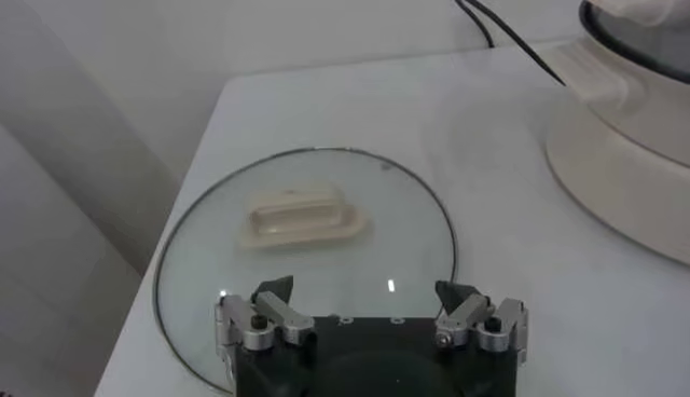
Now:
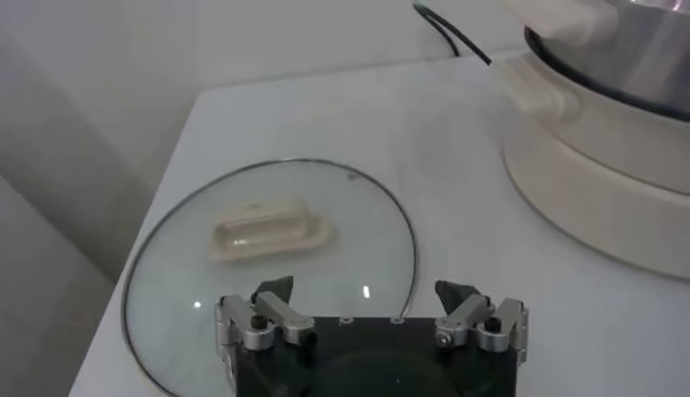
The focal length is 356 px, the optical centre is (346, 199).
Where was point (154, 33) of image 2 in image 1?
[186, 21]
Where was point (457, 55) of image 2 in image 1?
[492, 46]
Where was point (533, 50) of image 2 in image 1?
[590, 33]
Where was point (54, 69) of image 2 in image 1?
[88, 56]
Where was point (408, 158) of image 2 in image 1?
[443, 149]
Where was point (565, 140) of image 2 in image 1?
[622, 130]
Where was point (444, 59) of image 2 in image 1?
[480, 50]
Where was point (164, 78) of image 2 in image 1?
[194, 66]
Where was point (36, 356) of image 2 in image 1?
[66, 337]
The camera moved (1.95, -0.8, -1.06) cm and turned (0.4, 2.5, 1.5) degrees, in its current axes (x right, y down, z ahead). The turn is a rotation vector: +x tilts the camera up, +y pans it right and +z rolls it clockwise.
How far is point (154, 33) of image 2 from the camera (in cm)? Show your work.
Match in image 1: (186, 21)
Lens distortion: small
Without the rotation = (186, 21) rotated by (-0.4, -2.5, -1.5) degrees = (163, 25)
Parallax in x = 163 - 154 = 9 px, too small to triangulate
Depth ≈ 54.0 cm
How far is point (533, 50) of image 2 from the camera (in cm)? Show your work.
Match in image 1: (590, 33)
Lens distortion: small
Without the rotation = (590, 33) rotated by (-0.4, -2.5, -1.5) degrees = (563, 35)
Parallax in x = 563 - 533 = 30 px
Pixels from centre = 563 - 346 = 217 px
Depth = (focal length · move right - pixels from centre · move ahead) / parallax = (356 · 1.95 - 217 · (-1.06)) / 30 = (694.2 - (-230.02)) / 30 = 924.22 / 30 = 30.8 cm
